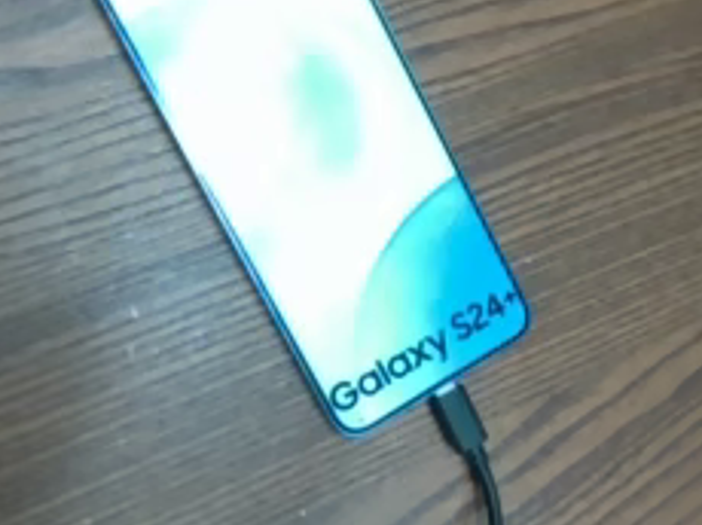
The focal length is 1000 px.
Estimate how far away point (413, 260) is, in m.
0.313
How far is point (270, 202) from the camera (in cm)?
29.8
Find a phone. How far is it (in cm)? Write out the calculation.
Pixel: (239, 4)
Edges: (215, 208), (423, 104)
Apparent span = √((423 − 215)² + (208 − 104)²) = 233 px
True span ≈ 7.2 cm
Depth = focal length × true span / apparent span = 1000 × 7.2 / 233 = 30.9 cm
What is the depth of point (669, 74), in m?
0.357
